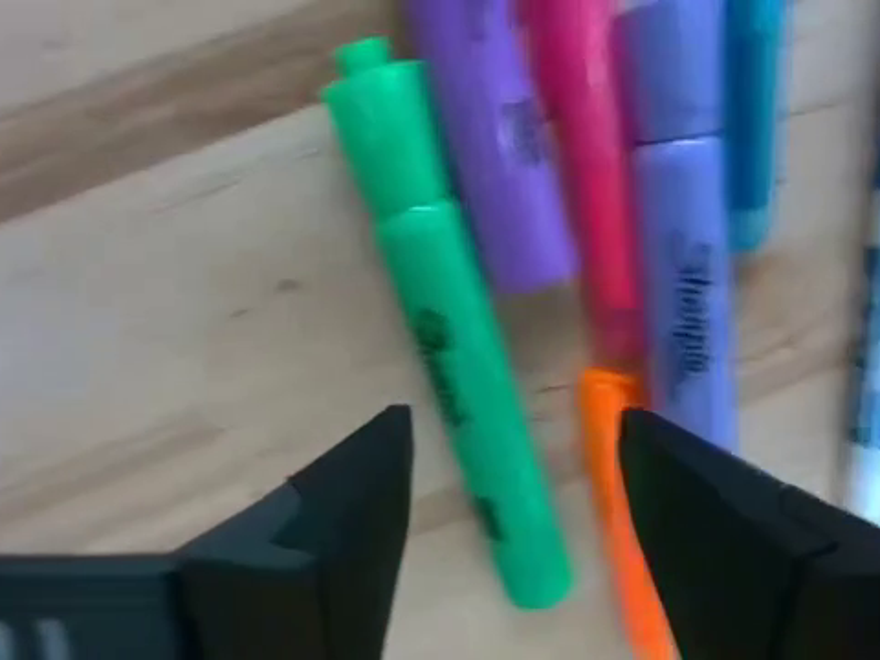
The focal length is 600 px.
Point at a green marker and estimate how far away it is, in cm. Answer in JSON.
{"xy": [376, 99], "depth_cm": 10.2}
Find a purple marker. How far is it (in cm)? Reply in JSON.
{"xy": [517, 268], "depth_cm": 11.3}
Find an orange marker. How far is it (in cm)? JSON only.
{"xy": [611, 391], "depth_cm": 13.4}
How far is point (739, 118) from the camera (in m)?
0.116
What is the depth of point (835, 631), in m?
0.054
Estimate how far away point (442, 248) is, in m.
0.111
